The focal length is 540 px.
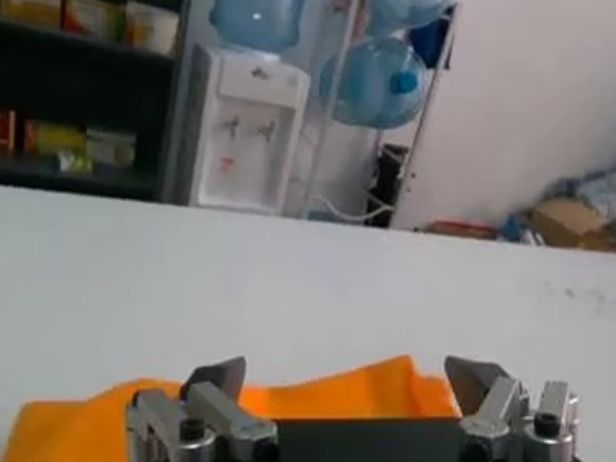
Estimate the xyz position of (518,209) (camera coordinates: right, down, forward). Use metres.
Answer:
(0.989, -0.098, 2.499)

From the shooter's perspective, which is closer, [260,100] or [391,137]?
[260,100]

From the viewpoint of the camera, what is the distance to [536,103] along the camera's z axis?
2.277m

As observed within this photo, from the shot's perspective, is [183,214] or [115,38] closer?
[183,214]

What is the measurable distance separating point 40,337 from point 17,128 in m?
1.504

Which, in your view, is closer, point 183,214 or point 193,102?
point 183,214

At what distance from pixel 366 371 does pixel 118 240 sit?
0.938 ft

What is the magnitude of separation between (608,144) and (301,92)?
172.0 cm

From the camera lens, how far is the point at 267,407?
0.327 m

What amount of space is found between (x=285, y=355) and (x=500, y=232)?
212.2 centimetres

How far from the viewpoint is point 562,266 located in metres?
0.774

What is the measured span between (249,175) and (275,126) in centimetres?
16.9

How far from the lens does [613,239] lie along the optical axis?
2.303 m

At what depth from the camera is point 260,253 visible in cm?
56.8

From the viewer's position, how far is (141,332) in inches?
15.65

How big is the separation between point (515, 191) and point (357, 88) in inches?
46.08

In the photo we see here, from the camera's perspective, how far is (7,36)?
1.569m

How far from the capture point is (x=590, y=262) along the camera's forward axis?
83.3 centimetres

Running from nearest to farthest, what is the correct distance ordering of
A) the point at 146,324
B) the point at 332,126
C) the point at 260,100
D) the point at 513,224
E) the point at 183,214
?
the point at 146,324
the point at 183,214
the point at 260,100
the point at 332,126
the point at 513,224

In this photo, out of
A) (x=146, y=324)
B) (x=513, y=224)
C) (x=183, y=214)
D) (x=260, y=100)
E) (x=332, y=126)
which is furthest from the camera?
(x=513, y=224)

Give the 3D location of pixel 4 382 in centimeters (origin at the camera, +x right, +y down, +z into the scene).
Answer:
(-18.1, 9.1, 32.2)

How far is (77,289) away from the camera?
430 millimetres

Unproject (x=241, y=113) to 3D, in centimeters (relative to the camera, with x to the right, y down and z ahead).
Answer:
(-18.7, -32.9, 153.2)
